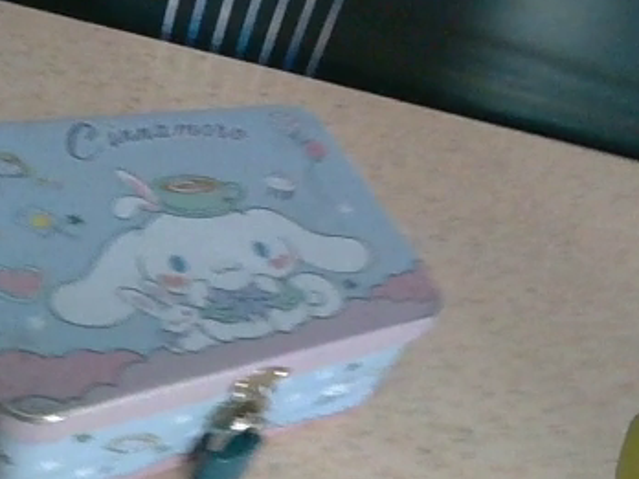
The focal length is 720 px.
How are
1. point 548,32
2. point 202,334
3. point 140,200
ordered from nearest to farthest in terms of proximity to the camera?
point 202,334
point 140,200
point 548,32

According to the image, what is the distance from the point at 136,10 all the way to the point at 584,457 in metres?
0.391

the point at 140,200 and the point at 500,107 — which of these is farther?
the point at 500,107

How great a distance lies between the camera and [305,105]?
19.34 inches

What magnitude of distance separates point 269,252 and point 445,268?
0.573ft

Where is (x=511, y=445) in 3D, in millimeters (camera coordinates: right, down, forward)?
(90, 97, 355)

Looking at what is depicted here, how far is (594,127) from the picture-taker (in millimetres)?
593

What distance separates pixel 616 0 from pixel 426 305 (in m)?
0.341

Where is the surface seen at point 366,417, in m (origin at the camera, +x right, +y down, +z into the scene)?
(0.020, 0.080, 0.336)

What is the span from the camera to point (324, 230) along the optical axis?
0.296 meters

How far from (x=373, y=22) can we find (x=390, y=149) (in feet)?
0.320

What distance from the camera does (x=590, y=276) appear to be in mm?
469

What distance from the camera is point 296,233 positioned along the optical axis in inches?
11.37

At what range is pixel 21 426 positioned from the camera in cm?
20.3

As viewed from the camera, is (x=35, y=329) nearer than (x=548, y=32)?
Yes

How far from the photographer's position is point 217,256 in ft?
0.874

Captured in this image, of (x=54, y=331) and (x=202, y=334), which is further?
(x=202, y=334)

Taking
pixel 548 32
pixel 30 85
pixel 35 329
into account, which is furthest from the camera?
pixel 548 32

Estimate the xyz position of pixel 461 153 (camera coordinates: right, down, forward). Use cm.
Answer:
(10.0, -6.2, 51.6)

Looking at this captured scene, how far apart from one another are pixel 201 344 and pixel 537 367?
0.731 ft

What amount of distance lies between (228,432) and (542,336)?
0.217 metres

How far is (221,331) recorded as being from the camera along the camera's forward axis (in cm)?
24.4

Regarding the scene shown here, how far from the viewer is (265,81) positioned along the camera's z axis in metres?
0.494
